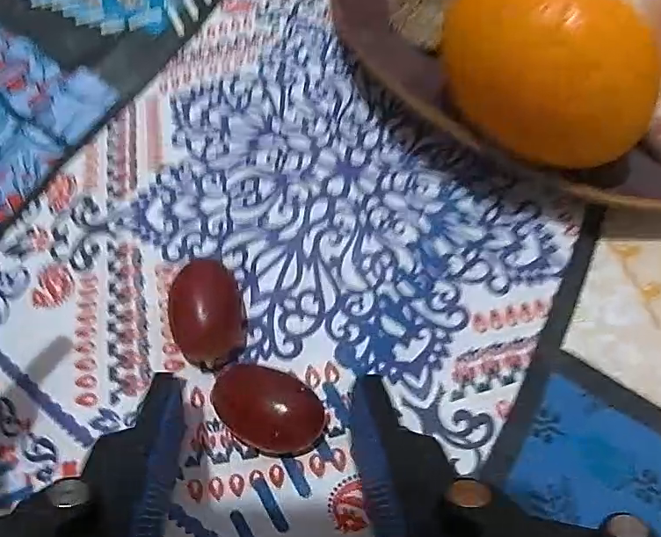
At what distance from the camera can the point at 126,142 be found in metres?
0.179

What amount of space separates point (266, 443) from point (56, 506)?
59 mm

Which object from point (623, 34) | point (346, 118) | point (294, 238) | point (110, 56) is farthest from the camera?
point (110, 56)

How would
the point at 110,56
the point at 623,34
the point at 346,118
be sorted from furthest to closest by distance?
the point at 110,56, the point at 346,118, the point at 623,34

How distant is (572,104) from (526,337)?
0.062 m

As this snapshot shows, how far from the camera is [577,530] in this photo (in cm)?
7.5

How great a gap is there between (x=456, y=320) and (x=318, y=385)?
0.133ft

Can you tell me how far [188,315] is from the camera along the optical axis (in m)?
0.135

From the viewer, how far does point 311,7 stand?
204 millimetres

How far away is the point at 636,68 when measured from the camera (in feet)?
0.391

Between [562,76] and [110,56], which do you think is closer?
[562,76]

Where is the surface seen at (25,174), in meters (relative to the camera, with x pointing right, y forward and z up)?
(-0.111, 0.174, 0.035)

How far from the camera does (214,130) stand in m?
0.181

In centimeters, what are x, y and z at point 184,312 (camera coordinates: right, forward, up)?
(-3.7, 13.6, -1.1)

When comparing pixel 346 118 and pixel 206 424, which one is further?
pixel 346 118

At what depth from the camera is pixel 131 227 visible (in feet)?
0.528

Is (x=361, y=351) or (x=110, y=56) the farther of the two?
(x=110, y=56)

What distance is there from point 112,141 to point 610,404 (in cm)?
18.2

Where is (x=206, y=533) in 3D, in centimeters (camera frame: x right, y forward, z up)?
(-2.8, 11.5, -6.3)

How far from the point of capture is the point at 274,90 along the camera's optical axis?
0.601 feet

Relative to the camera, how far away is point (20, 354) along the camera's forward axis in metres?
0.136

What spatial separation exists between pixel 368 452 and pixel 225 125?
0.124 metres
